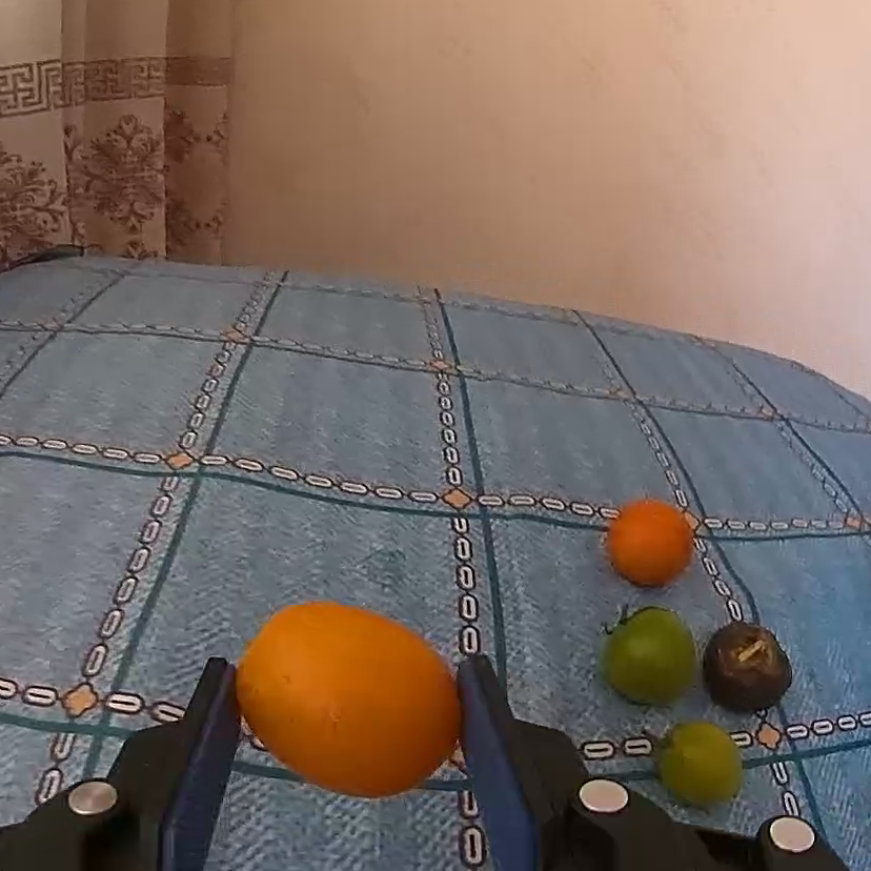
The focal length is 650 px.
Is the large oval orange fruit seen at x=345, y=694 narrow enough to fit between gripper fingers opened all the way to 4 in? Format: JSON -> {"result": true}
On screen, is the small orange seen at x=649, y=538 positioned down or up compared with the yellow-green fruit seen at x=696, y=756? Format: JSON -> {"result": "up"}
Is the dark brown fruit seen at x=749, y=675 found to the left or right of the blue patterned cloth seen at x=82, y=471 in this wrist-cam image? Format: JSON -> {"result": "right"}
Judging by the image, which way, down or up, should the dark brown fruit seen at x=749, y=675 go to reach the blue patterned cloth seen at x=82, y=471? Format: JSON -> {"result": "up"}
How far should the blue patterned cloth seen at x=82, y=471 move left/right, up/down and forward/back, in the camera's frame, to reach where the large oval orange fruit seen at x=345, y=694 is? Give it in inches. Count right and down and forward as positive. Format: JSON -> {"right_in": 4.7, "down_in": 1.9, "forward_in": -6.5}
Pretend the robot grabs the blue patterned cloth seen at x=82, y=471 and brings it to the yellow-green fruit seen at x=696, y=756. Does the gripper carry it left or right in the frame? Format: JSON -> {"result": "right"}
